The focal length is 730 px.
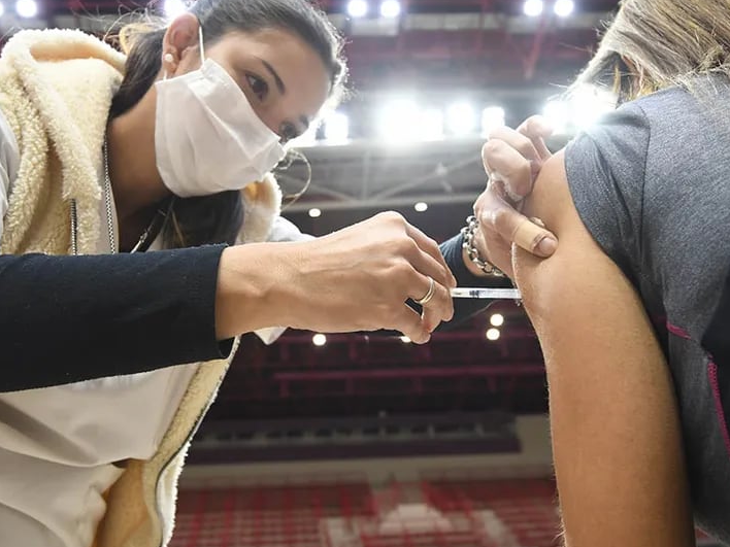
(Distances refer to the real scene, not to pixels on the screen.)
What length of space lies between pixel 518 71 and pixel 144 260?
5.61m

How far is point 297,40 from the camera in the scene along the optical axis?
1295mm

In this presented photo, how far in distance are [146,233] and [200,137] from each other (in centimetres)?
20

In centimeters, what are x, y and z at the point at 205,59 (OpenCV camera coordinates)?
(-28, -38, 128)

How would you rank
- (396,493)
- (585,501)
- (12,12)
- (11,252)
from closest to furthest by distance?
(585,501), (11,252), (12,12), (396,493)

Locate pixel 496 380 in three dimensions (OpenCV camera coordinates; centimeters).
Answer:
(166, 136, 944)

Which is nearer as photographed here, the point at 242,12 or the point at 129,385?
the point at 129,385

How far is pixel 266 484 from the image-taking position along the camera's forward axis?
9.09 meters

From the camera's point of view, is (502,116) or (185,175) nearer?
(185,175)

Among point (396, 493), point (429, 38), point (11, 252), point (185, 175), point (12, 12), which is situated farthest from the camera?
point (396, 493)

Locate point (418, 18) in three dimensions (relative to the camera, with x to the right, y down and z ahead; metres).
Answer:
(0.41, -2.00, 5.71)

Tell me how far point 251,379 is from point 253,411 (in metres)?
0.84

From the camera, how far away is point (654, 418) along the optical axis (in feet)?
2.14

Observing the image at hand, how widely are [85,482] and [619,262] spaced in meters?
0.82

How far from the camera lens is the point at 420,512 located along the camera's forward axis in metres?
8.01

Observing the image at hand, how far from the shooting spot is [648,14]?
887mm

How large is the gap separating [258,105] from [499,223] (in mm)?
618

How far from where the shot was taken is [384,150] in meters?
5.41

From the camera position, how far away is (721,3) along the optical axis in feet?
2.73

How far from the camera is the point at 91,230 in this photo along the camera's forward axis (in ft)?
3.31

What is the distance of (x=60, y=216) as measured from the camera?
99cm

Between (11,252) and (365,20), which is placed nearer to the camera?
(11,252)

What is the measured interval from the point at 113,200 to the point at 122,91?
22 centimetres
